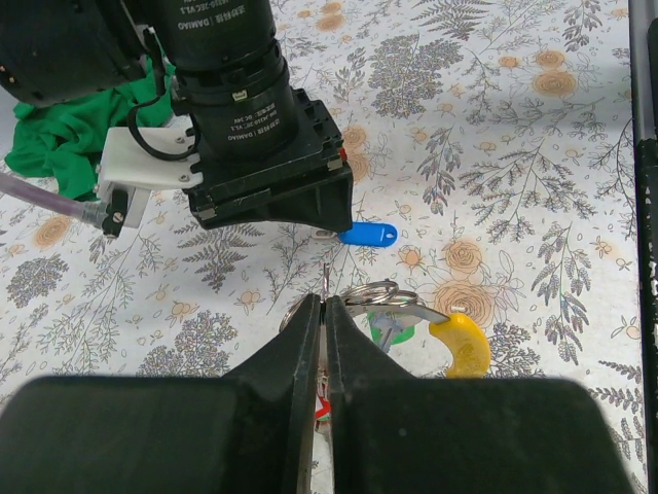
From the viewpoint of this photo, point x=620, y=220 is 11.4 inches away.
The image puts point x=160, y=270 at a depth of 13.9 inches.
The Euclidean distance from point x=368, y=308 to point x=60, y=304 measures 12.9 inches.
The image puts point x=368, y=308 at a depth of 6.0 inches.
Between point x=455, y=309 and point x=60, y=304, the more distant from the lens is point x=60, y=304.
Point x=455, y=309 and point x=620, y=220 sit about 5.5 inches from each other.
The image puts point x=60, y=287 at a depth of 14.4 inches.
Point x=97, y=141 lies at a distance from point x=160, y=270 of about 7.8 inches.
